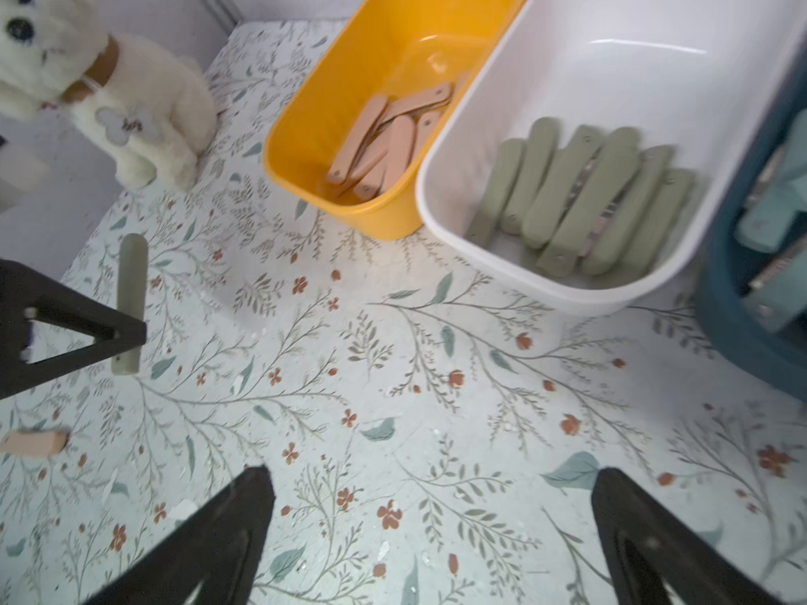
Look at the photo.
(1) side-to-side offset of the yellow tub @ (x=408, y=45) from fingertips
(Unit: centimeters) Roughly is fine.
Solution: Left by 3 centimeters.
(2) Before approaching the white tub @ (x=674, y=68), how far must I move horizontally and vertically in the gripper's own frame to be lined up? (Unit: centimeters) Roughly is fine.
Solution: Right by 19 centimeters, up by 12 centimeters.
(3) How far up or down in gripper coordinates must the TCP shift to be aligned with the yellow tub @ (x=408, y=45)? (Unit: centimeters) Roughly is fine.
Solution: Up by 15 centimeters.
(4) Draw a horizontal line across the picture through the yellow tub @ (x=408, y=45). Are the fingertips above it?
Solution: Nope.
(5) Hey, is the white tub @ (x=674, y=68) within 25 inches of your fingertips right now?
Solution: Yep.
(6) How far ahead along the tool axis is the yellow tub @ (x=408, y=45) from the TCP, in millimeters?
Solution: About 385 millimeters.
